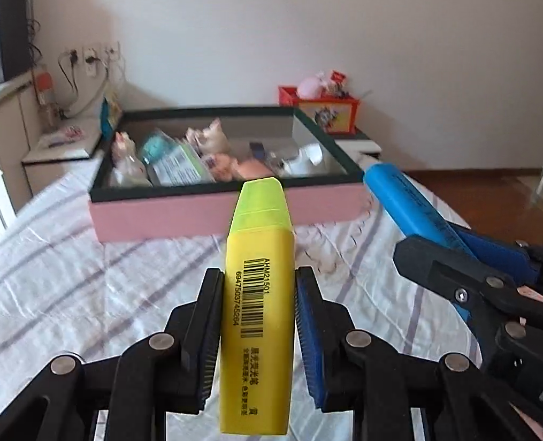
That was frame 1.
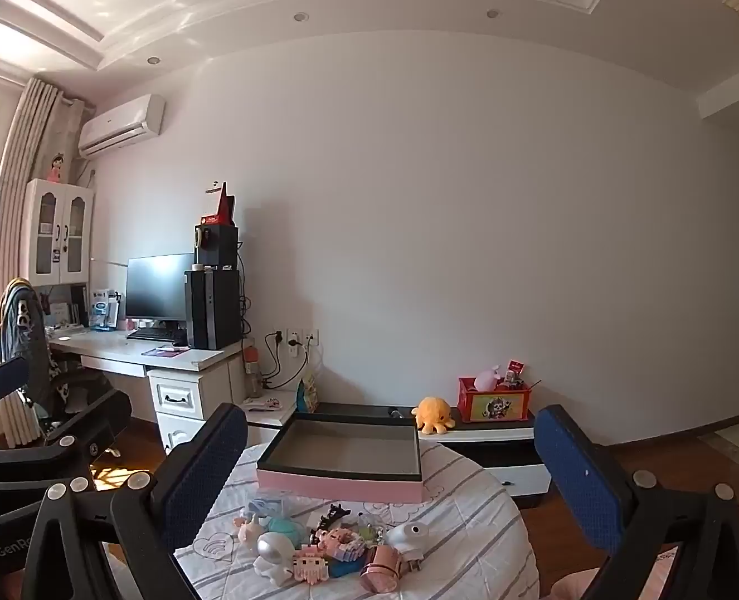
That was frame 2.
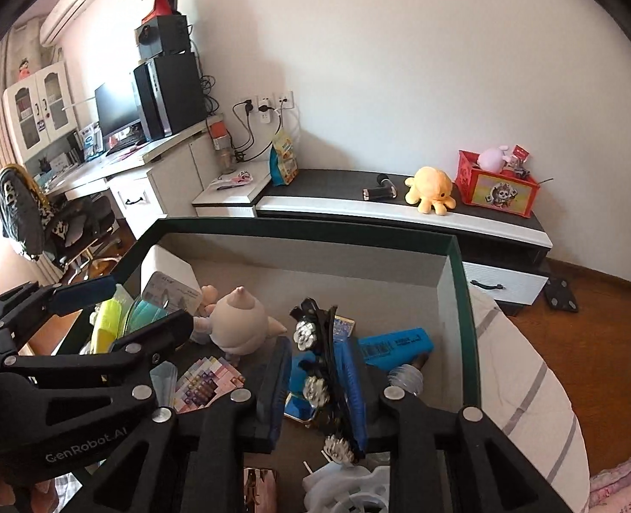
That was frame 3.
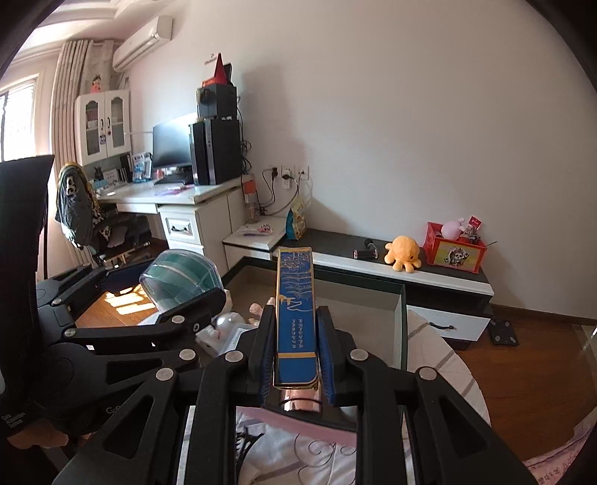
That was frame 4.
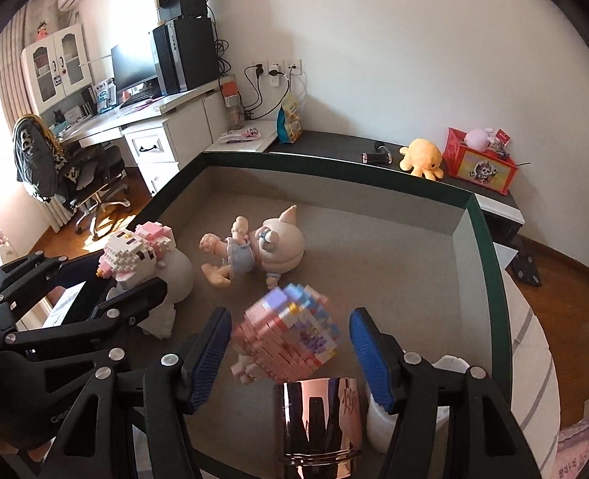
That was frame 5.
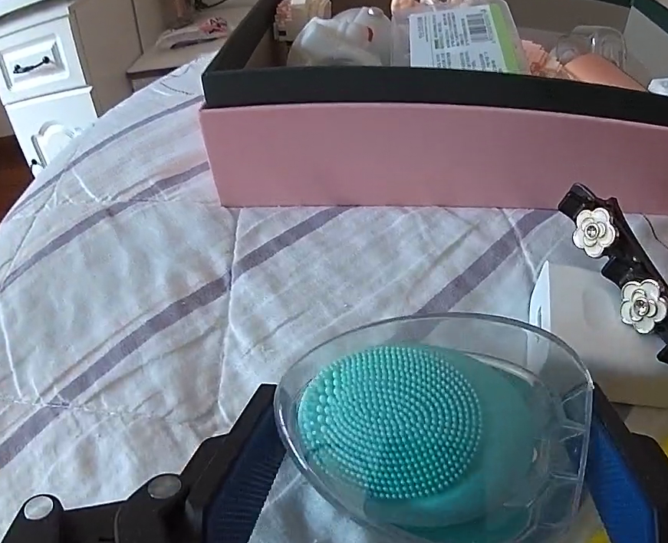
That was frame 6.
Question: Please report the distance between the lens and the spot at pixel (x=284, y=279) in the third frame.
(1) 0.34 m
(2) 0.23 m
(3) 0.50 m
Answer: (2)

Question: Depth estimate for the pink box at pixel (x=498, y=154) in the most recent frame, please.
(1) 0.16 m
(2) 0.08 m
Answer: (1)

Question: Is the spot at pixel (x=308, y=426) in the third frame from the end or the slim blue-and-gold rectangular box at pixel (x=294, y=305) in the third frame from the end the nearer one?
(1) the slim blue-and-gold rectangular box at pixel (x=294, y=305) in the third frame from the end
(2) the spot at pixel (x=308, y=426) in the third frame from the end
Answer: (1)

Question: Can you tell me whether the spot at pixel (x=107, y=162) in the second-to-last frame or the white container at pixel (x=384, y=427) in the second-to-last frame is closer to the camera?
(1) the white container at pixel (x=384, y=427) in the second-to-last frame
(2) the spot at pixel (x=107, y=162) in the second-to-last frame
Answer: (1)

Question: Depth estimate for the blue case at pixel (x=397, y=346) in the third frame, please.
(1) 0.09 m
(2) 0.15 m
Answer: (2)

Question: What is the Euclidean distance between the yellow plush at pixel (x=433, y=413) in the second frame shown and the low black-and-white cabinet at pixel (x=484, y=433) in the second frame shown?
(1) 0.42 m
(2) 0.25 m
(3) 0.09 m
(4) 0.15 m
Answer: (2)

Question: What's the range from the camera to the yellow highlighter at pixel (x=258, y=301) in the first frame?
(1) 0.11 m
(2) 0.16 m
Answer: (1)

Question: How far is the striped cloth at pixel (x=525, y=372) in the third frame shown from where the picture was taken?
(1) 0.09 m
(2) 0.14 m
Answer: (2)

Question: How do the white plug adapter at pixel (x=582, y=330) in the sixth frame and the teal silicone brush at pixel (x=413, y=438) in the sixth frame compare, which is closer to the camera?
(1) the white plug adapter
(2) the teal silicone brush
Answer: (2)

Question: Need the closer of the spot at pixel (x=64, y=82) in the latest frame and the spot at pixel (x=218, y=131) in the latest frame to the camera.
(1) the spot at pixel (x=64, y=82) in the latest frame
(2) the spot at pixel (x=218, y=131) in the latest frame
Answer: (2)

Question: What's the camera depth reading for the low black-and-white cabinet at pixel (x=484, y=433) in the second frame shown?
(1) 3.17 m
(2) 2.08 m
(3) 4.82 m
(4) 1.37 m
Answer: (4)

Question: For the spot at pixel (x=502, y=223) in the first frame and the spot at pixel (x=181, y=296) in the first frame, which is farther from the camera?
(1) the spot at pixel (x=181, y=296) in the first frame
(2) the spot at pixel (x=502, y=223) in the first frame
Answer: (2)

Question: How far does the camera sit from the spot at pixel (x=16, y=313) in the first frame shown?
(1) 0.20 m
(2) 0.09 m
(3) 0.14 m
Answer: (1)

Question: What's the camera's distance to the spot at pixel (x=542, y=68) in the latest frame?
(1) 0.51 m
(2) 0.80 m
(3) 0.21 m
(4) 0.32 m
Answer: (3)

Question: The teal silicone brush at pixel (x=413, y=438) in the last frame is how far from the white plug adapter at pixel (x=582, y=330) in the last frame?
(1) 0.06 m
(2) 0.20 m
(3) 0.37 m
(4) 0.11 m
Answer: (1)

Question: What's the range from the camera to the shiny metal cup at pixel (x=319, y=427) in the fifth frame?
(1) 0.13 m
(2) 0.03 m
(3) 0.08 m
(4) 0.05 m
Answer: (3)

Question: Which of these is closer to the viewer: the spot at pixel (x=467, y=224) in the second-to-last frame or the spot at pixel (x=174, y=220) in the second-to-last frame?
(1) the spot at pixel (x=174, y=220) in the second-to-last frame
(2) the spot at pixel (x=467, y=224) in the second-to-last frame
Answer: (2)

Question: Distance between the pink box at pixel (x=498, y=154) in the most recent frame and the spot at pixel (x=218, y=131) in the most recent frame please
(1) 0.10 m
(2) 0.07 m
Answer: (1)

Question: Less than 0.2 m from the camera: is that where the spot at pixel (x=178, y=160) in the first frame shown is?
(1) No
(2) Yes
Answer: (1)

